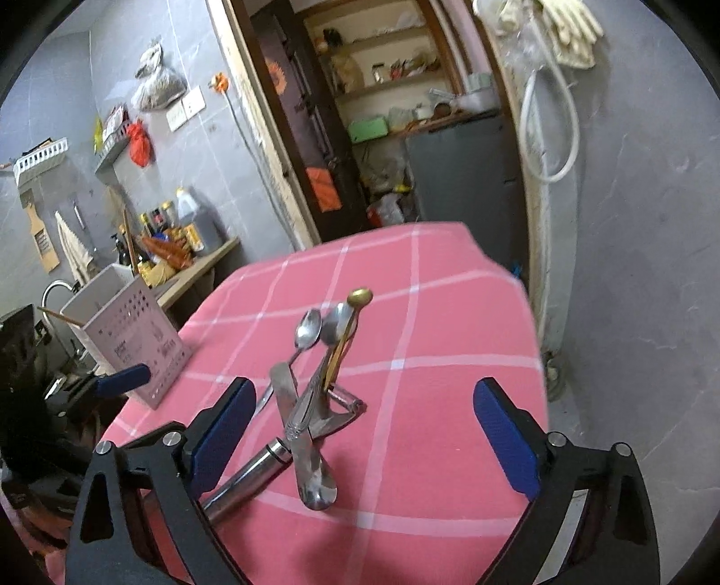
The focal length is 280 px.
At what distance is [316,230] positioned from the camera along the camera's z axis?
0.88 metres

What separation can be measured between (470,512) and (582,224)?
0.81m

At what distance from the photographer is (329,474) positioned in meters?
0.13

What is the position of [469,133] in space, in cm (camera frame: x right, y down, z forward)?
(41.4, -65.1, 85.9)

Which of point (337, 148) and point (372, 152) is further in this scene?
point (372, 152)

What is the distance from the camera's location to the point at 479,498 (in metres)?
0.10

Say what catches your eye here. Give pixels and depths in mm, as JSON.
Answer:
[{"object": "bin", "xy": [131, 346], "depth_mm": 242}]

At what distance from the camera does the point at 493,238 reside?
43.04 inches

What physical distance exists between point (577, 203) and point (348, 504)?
859 millimetres

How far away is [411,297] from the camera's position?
0.27 meters

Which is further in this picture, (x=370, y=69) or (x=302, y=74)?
(x=370, y=69)

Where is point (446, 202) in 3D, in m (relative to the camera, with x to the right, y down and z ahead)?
(0.345, -0.414, 1.043)

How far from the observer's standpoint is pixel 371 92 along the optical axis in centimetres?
157.1

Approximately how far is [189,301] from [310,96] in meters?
1.23

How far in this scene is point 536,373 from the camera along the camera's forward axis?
0.15 m

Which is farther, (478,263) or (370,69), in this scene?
(370,69)

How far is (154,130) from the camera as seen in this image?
25.15 inches

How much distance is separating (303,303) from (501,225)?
1.04m
